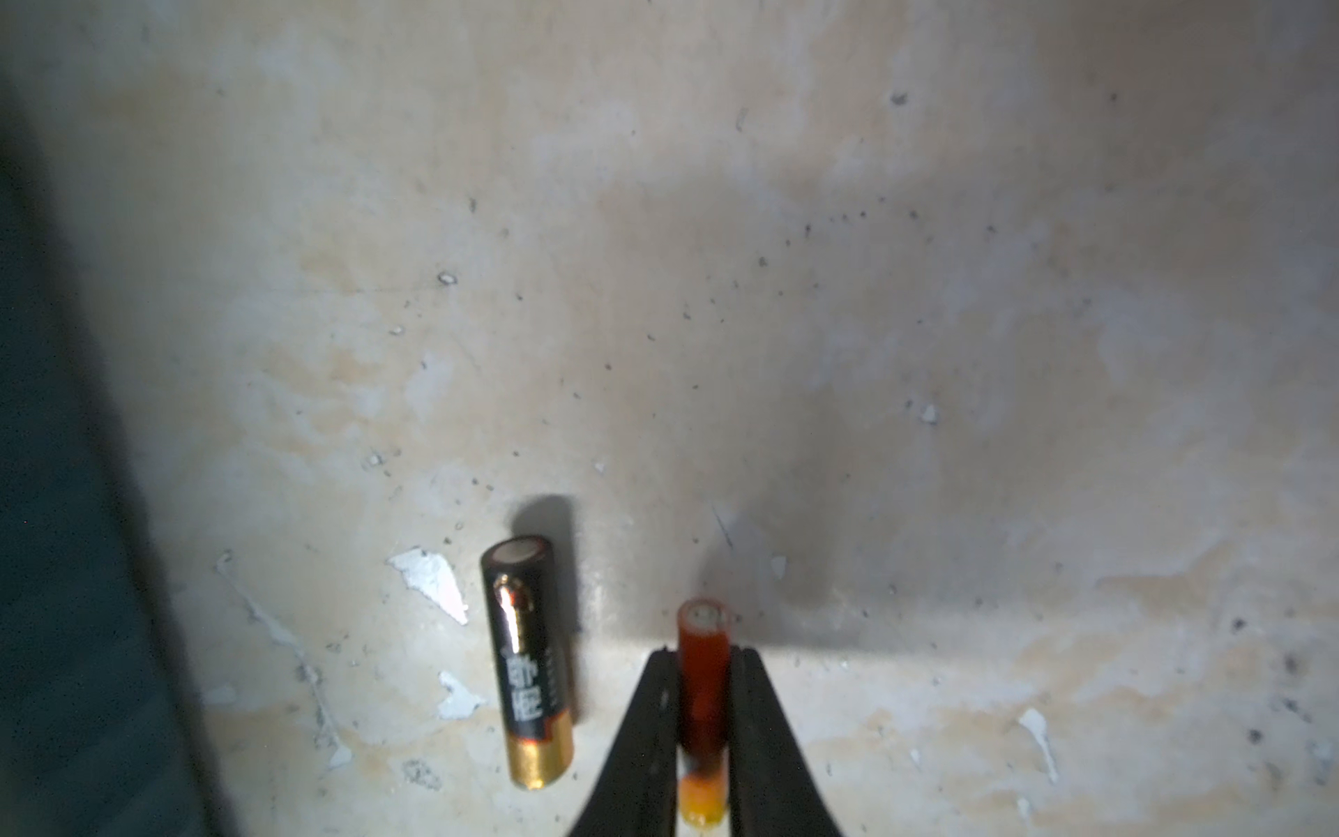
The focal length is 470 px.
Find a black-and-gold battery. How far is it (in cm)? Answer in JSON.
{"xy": [527, 637], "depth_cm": 9.2}
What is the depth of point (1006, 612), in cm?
10.3
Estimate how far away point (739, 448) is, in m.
0.098
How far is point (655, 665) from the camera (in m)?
0.086
